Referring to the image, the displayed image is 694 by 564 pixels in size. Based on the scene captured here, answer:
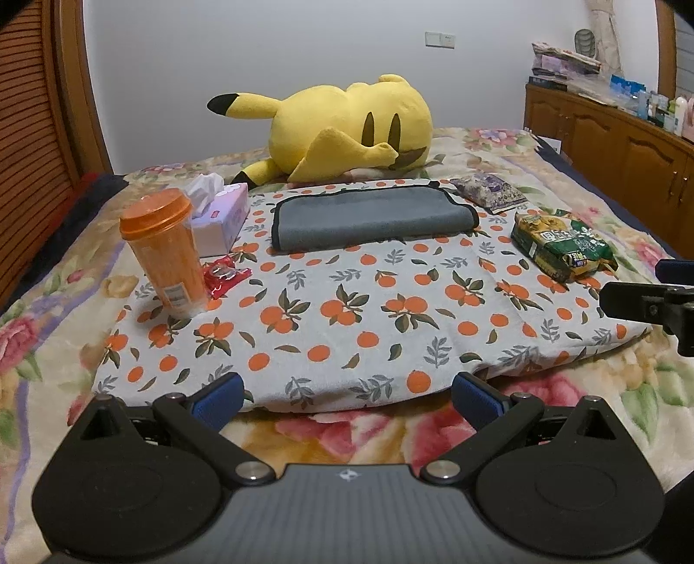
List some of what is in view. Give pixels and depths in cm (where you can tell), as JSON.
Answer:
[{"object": "red wrapper", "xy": [225, 275], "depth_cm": 38.2}, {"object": "yellow plush", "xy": [347, 130]}, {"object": "orange-print cloth", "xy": [347, 321], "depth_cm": 32.9}, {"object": "grey towel", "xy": [368, 214], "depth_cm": 47.5}, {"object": "tissue box", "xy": [217, 216], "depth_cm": 41.5}, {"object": "purple packet", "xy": [490, 193], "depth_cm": 52.3}]

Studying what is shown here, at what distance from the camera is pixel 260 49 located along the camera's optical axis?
1237mm

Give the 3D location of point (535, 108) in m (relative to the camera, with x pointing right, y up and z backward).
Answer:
(1.125, 1.165, -1.457)

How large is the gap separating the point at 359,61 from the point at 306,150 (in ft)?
3.918

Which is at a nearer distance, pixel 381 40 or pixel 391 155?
pixel 391 155

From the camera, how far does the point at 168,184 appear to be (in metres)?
0.756

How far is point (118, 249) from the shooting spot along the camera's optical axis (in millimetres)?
498

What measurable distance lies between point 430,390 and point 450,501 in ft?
0.733

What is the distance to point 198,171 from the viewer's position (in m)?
0.837

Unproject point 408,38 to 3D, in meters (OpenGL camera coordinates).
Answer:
(0.314, 1.402, -1.281)

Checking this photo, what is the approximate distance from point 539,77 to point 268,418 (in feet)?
7.099

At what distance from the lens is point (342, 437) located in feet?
0.834

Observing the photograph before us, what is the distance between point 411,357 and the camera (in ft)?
0.944

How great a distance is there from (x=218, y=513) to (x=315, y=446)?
22.1cm

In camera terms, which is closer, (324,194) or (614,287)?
(614,287)

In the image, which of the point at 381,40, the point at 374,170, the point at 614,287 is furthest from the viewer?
the point at 381,40

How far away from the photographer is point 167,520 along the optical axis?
0.039 metres

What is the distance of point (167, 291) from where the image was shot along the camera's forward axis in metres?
0.311
